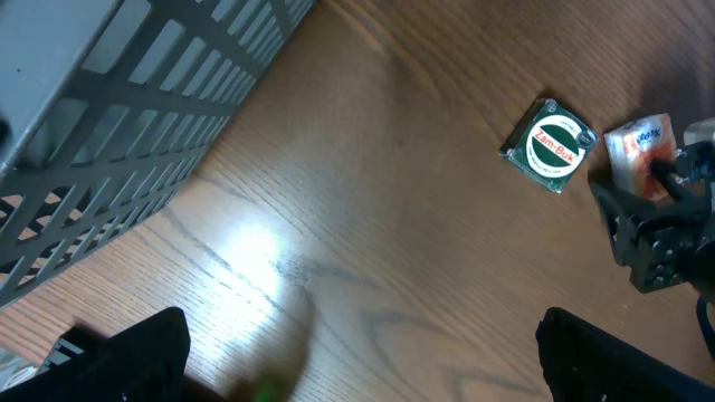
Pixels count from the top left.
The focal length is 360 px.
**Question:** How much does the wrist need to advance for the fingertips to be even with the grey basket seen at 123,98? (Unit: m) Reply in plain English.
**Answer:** Projected onto the approach axis, the distance from the fingertips to the grey basket seen at 123,98 comes to 0.067 m.

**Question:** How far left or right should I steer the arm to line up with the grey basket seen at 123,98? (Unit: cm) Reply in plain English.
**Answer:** Laterally, the grey basket seen at 123,98 lies away from the gripper tips by 8.8 cm left.

